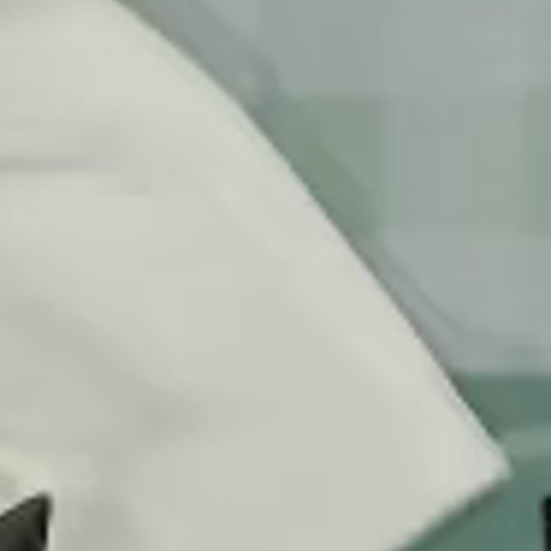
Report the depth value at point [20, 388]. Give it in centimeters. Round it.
about 42 centimeters
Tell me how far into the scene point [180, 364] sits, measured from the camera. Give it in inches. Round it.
about 16 inches
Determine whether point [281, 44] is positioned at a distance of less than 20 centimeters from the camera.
no
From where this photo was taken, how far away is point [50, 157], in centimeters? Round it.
about 42 centimeters
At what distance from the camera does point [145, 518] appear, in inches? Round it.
about 16 inches
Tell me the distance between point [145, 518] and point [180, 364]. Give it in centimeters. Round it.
about 5 centimeters
